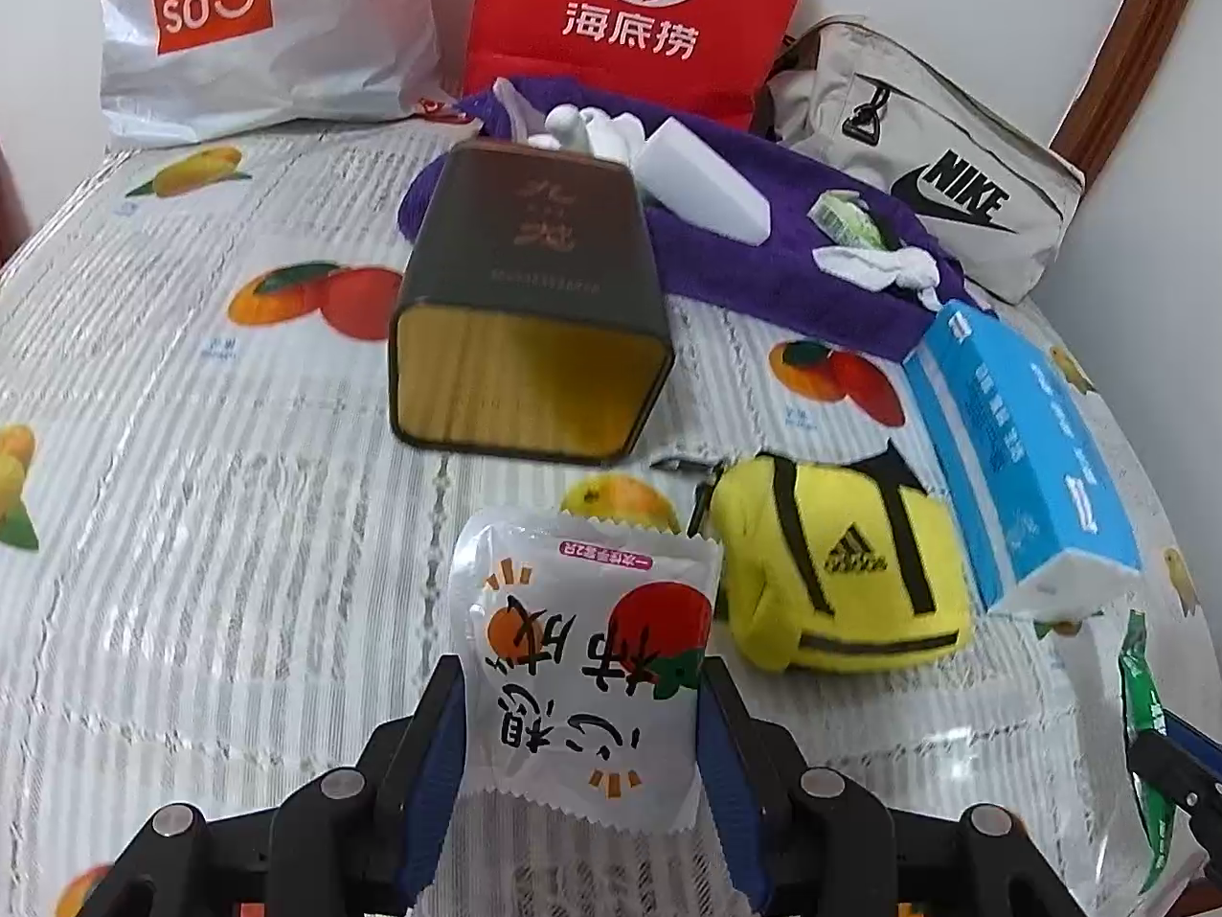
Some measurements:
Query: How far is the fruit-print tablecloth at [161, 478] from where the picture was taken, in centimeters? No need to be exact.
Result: Approximately 16 cm
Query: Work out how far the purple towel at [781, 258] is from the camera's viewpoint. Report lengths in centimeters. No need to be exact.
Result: Approximately 25 cm
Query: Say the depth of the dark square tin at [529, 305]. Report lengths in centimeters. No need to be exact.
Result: Approximately 15 cm
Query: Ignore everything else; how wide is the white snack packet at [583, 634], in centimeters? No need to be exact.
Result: Approximately 5 cm
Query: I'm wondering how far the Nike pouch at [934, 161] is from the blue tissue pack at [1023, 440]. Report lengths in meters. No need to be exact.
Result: Approximately 0.33 m
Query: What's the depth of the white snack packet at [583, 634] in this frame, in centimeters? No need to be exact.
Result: Approximately 11 cm
